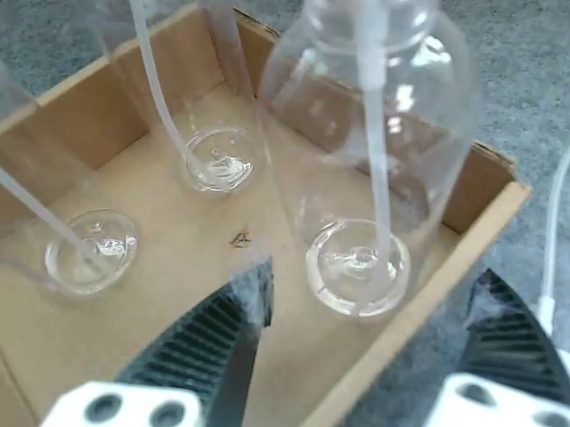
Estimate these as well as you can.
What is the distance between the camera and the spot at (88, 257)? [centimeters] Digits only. 16.3
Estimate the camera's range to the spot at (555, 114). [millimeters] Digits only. 179
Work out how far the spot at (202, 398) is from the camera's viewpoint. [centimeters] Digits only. 8.0
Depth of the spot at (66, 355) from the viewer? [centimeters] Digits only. 14.8
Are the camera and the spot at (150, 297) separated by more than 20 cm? no
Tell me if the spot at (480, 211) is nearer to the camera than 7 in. yes
